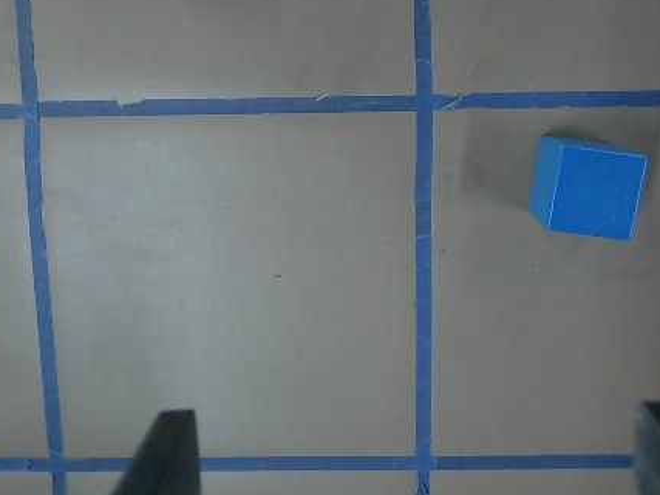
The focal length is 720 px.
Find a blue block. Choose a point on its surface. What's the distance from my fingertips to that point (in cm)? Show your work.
Where the fingertips would meet: pixel (411, 421), depth ≈ 16.0 cm
Blue block: pixel (588, 186), depth ≈ 39.5 cm
Ahead = object depth − fingertip depth = 39.5 − 16.0 = 23.5 cm
Right of the fingertips ≈ 11.4 cm
Down from the fingertips ≈ -4.4 cm
Total distance = √(ahead² + right² + down²) = √(23.5² + 11.4² + (-4.4)²) = 26.5 cm
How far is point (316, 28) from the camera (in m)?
0.436
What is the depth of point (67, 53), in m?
0.442
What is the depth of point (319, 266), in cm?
45.8
